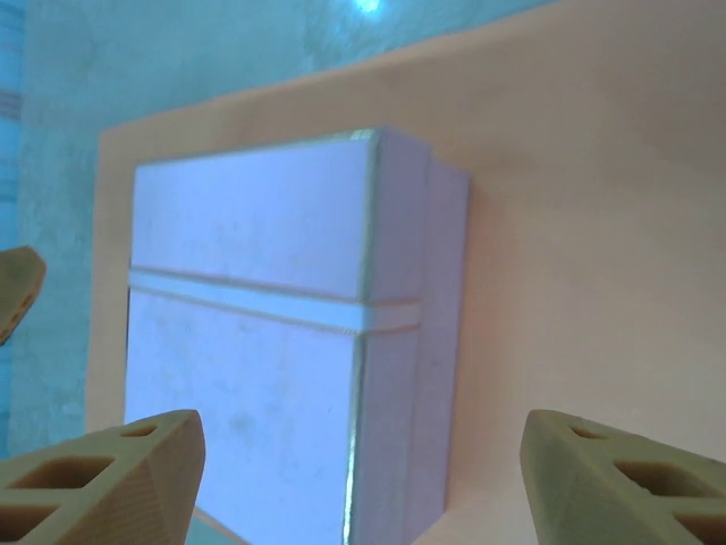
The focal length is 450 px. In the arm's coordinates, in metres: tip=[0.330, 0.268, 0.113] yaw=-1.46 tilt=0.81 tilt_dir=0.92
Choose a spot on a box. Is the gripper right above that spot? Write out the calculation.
Box: at (296, 273)
Going straight down, the gripper lands at: (519, 369)
Offset right in the image ≈ -0.050 m
Offset up in the image ≈ 0.036 m
Image right, in the arm's axes = (cos(yaw), sin(yaw)) = (cos(-1.46), sin(-1.46)) = (0.111, -0.994)
Image up, in the arm's axes = (-sin(yaw), cos(yaw)) = (0.994, 0.111)
Move = offset right × image right + offset up × image up = -0.050 × (0.111, -0.994) + 0.036 × (0.994, 0.111) = (0.030, 0.054) m
Target = tip + move = (0.330, 0.268) + (0.030, 0.054) = (0.360, 0.322) m
Distance to move = √(0.030² + 0.054²) = 0.062 m
Lined up (within 0.02 m)? 0.062 ≥ 0.02, so no
